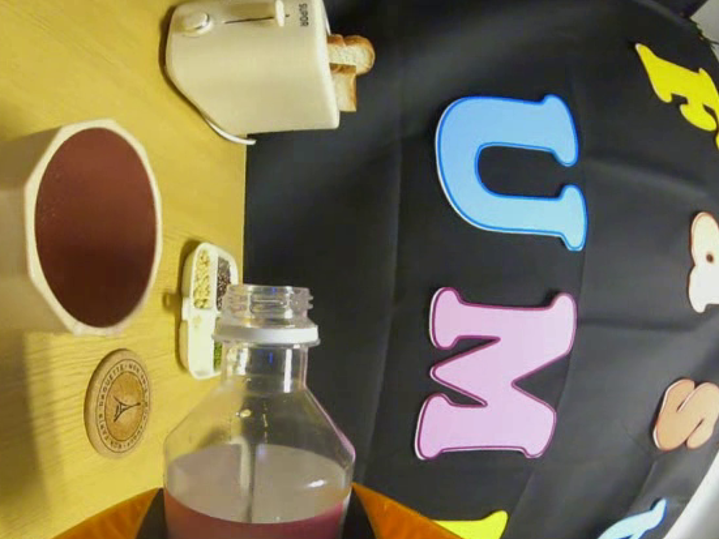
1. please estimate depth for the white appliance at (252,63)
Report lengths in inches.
13.6 in.
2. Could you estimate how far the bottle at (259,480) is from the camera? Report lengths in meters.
0.094 m.
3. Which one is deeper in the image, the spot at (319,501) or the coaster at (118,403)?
The coaster at (118,403).
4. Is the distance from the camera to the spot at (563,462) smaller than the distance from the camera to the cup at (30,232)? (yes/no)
No.
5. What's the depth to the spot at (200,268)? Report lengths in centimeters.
34.9 cm.
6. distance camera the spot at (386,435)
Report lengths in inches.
28.6 in.
